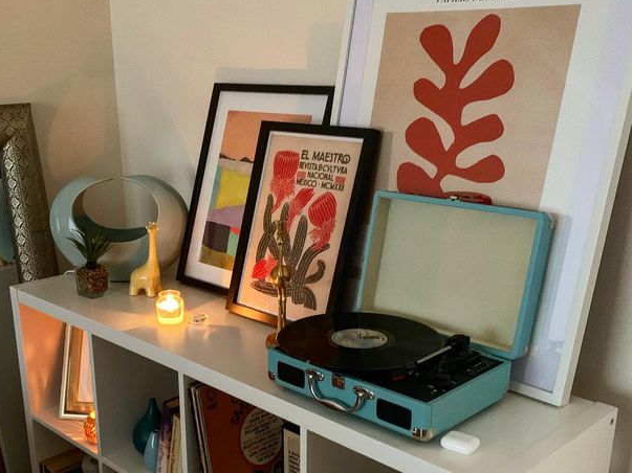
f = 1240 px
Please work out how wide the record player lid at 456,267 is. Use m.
0.31 m
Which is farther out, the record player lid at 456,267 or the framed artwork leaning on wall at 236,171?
the framed artwork leaning on wall
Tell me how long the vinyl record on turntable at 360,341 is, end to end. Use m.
0.28 m
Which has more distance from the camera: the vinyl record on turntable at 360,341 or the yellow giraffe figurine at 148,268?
the yellow giraffe figurine
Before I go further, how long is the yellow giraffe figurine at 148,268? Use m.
0.16 m
